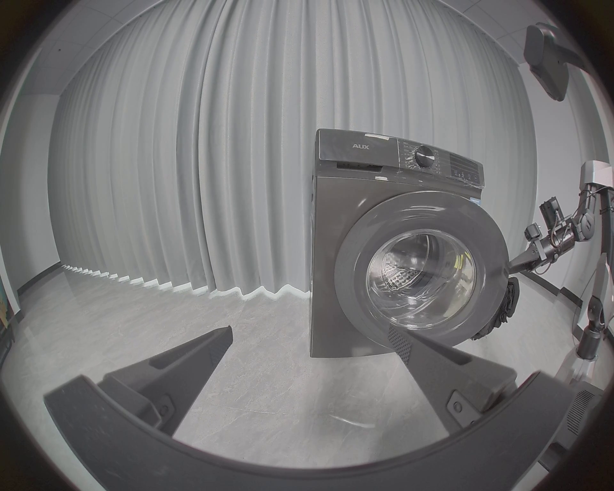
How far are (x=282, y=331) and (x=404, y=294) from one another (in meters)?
0.615

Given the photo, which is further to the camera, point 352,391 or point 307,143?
point 307,143

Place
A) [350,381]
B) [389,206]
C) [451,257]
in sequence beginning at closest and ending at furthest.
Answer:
[389,206]
[451,257]
[350,381]

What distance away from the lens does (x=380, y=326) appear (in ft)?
1.742

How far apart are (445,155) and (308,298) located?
3.363 ft

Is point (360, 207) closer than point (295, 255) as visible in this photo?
Yes

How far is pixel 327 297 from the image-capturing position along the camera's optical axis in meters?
0.525

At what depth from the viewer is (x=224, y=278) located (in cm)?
106.8

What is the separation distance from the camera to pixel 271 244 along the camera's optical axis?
998mm

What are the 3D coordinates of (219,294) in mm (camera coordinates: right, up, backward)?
(-611, -352, -1070)

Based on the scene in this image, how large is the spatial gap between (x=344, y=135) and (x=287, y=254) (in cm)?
79.2

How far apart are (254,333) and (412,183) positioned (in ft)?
3.052

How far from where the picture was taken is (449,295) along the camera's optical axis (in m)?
0.535

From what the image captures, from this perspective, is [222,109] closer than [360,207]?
No

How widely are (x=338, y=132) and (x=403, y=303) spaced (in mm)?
594

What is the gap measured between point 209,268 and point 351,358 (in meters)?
0.990

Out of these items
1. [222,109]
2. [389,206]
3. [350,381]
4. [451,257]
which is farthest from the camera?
[222,109]

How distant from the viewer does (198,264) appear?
1.031 meters

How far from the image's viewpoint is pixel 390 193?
41.4 centimetres

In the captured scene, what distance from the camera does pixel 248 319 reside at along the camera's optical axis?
876 millimetres

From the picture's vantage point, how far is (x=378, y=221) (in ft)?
1.364

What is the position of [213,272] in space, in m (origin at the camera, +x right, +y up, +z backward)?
(-0.628, -0.186, -1.034)

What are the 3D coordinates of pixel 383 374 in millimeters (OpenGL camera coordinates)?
(325, -547, -556)
